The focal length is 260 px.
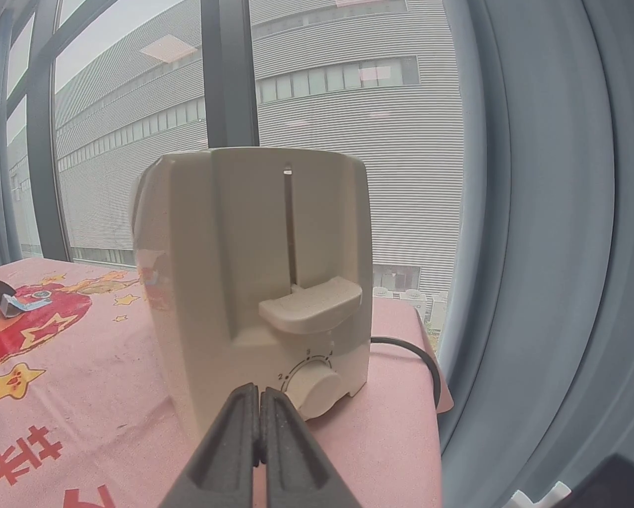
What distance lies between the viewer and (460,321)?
1.551 ft

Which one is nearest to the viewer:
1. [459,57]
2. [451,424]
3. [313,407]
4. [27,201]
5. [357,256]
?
[313,407]

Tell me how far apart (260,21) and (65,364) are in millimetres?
917

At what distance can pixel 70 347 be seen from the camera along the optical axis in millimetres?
188

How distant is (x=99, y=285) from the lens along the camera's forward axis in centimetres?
37.1

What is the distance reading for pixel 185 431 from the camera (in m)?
0.126

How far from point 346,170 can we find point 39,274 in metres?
0.765

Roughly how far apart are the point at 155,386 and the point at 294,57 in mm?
788

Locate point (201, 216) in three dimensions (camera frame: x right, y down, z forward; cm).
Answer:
(-4.4, -1.5, 9.2)

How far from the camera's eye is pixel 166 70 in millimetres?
738

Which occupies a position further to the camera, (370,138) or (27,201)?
(27,201)

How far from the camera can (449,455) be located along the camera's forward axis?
51.6 cm

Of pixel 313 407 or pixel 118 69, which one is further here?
pixel 118 69

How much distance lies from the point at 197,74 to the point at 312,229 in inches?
37.06

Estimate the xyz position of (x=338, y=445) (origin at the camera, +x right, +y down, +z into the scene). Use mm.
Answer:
(17, 114, 134)

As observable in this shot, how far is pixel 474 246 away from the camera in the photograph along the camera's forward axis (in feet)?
1.427

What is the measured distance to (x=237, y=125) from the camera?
2.083 ft

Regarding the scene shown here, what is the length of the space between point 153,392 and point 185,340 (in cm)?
11.7

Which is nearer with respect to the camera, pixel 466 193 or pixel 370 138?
pixel 466 193

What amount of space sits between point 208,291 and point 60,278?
0.596 m

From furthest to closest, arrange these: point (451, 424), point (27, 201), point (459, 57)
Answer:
point (27, 201)
point (451, 424)
point (459, 57)

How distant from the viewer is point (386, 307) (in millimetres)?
320

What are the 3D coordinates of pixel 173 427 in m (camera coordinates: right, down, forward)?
(-0.088, 0.116, 0.131)
